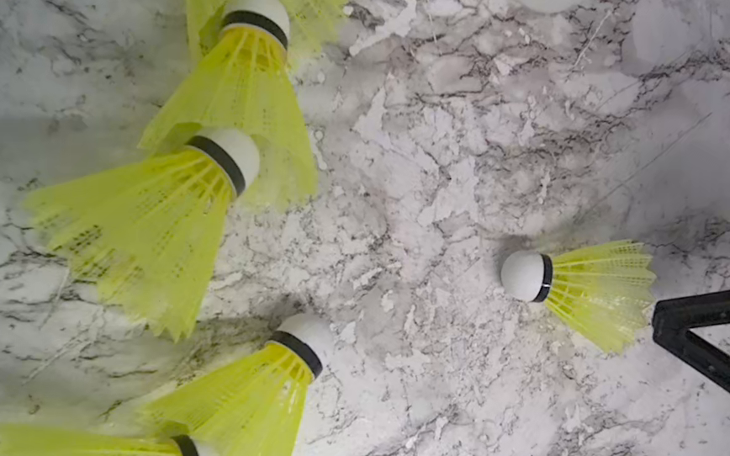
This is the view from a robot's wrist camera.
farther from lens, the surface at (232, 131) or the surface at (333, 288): surface at (333, 288)
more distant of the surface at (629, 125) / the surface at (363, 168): surface at (629, 125)
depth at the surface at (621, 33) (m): 0.369
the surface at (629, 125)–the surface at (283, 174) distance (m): 0.255
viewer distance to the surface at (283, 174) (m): 0.230
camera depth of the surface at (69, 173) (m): 0.234
